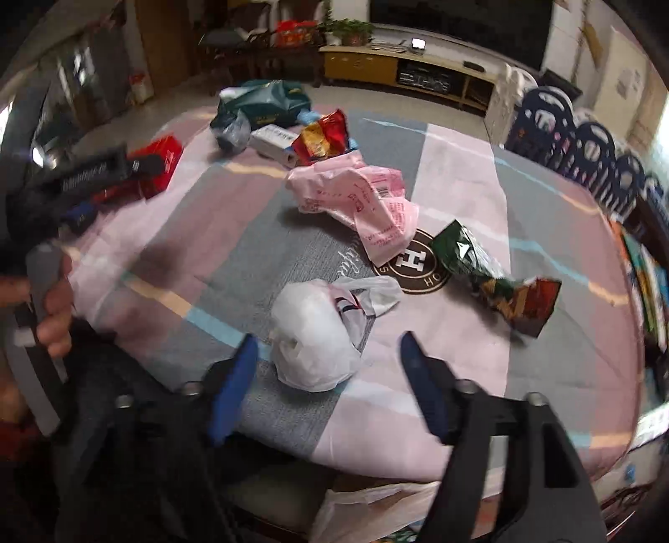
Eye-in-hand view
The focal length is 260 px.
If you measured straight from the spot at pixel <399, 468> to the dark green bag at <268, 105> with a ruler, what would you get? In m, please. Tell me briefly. About 0.480 m.
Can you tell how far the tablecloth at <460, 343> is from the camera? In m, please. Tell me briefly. About 0.189 m from the camera.
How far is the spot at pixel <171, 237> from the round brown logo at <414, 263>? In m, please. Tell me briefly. I'd say 0.270 m.
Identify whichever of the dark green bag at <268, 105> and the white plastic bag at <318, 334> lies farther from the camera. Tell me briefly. It would be the dark green bag.
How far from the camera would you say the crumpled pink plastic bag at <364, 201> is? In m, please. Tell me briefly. 0.227 m, roughly.
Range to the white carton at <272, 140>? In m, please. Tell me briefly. The white carton at <272, 140> sits about 0.323 m away.
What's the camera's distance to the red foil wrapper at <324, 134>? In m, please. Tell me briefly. It's 0.290 m away.
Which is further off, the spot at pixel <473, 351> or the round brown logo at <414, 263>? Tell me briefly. The more distant is the round brown logo at <414, 263>.
